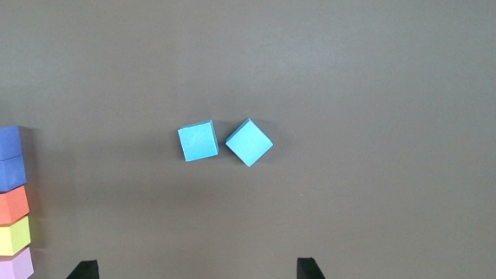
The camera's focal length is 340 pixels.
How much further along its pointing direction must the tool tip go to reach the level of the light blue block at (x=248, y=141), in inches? Approx. 17.3 inches.
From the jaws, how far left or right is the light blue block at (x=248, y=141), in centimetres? That's 6.4 centimetres right.
